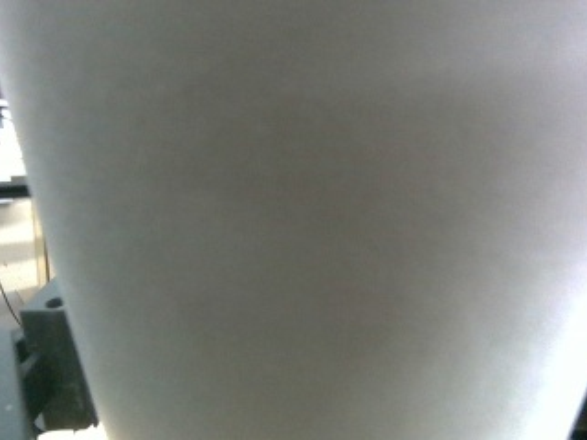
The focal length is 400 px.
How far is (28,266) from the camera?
1.361 meters

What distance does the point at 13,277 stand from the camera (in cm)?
133.7

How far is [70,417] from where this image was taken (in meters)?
0.082

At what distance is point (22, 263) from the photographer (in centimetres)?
134.4
